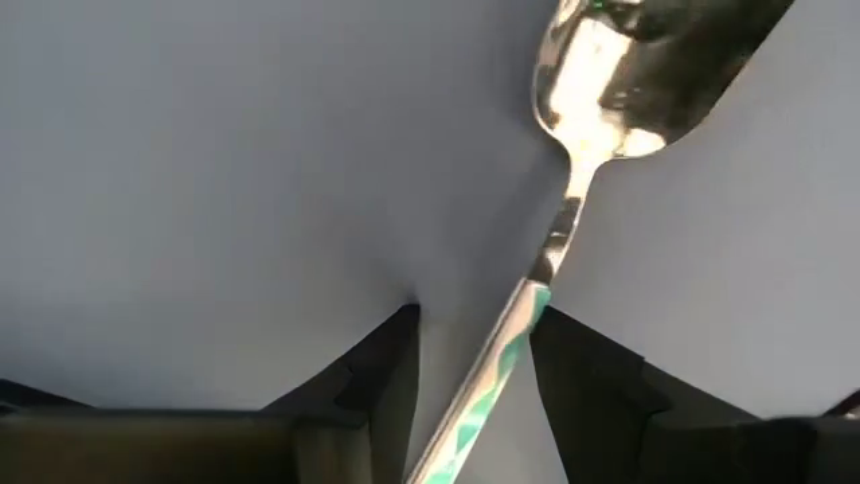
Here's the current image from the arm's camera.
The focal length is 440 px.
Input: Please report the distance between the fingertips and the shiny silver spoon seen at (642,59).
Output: About 0.067 metres
